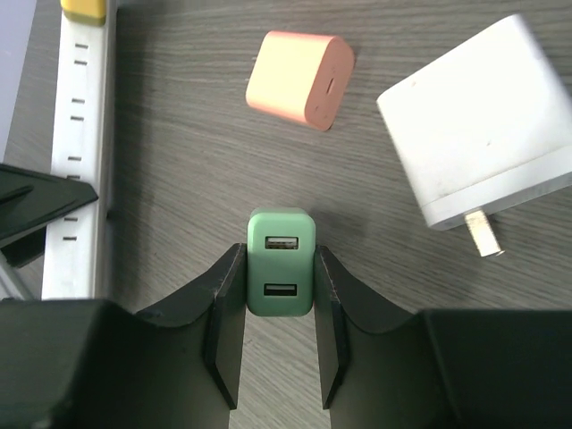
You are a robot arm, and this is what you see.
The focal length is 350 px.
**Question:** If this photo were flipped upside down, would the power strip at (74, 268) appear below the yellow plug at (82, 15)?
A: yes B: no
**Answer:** B

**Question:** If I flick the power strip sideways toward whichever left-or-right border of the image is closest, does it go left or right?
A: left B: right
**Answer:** A

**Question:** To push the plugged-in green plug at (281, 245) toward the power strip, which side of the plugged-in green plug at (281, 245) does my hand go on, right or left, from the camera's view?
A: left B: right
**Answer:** B

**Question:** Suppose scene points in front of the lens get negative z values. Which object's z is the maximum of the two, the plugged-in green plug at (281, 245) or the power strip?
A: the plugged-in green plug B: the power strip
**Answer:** A

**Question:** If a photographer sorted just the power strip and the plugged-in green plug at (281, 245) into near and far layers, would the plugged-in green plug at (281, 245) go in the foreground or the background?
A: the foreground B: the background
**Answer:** A

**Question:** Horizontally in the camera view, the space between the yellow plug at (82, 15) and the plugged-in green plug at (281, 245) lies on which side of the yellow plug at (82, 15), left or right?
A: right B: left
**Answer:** A

